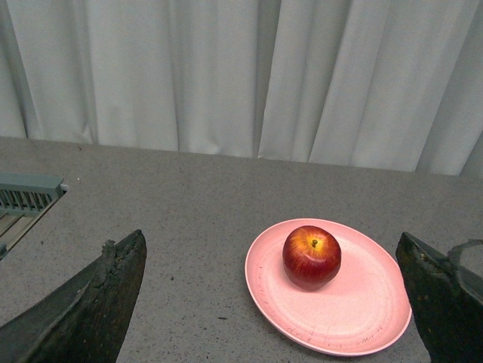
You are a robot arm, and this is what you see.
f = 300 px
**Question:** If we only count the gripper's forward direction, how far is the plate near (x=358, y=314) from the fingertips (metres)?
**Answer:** Approximately 0.178 meters.

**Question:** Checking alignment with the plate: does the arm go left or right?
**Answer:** I'm going with right.

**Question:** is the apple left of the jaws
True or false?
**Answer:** False

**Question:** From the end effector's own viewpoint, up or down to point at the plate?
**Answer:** Go down.

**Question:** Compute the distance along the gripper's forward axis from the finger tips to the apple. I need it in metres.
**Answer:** About 0.216 meters, forward only.

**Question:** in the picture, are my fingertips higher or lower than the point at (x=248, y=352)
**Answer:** In the picture, the fingertips appear higher than the point at (x=248, y=352).

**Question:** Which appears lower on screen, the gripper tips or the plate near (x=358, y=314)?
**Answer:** In the camera image, the plate near (x=358, y=314) appears lower than the gripper tips.

